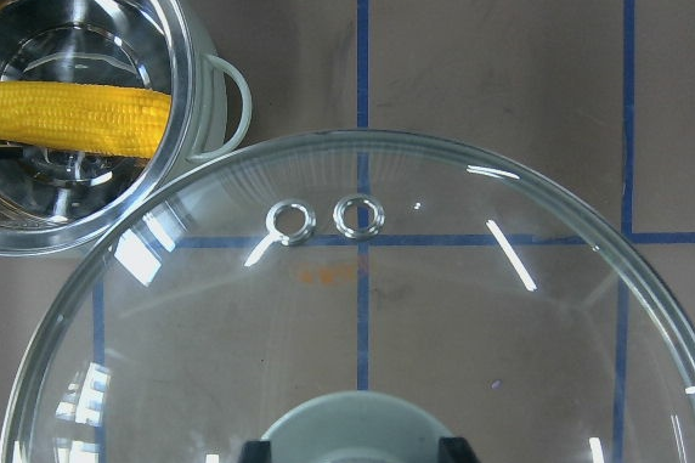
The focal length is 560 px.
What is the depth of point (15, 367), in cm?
51.5
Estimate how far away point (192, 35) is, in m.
0.371
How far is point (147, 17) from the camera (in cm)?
43.4
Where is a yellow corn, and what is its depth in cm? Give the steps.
Pixel: (56, 116)
Opposite edges: (43, 146), (50, 81)
Apparent span = sqrt((50 - 43)^2 + (146 - 81)^2) = 65 px
Physical span: about 4.8 cm
Distance from the camera = focal length * physical span / apparent span = 560 * 4.8 / 65 = 41.4 cm
